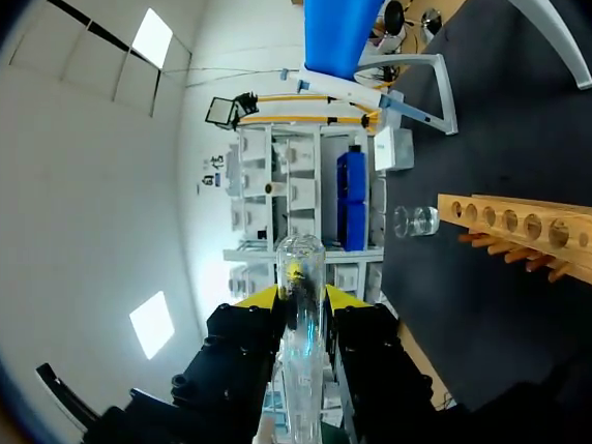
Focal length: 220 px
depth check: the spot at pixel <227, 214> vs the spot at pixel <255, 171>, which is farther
The spot at pixel <227, 214>
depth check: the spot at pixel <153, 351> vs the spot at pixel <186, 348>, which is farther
The spot at pixel <186, 348>
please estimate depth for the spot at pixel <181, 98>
About 2.22 metres
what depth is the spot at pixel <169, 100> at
About 1.98 metres
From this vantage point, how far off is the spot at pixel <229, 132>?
About 2.29 metres
